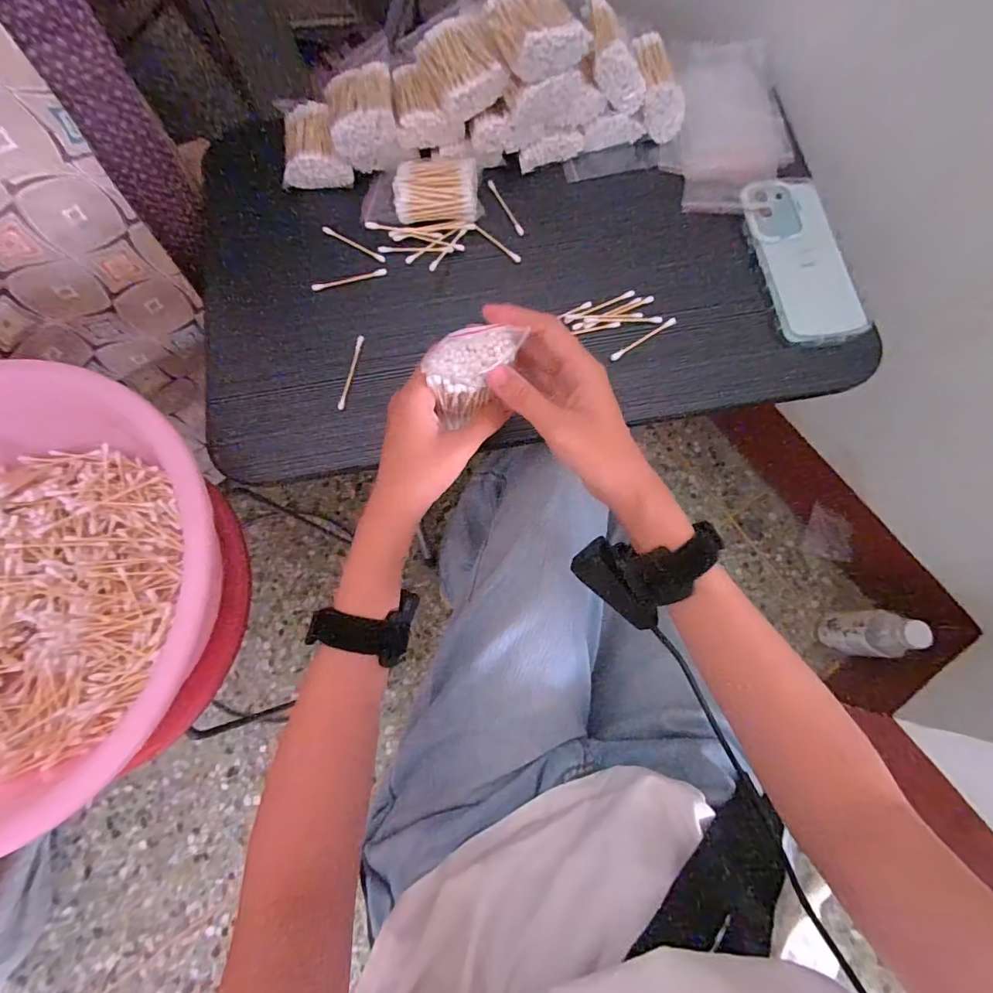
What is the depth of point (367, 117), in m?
0.411
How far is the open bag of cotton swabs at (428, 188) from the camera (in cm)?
44.6
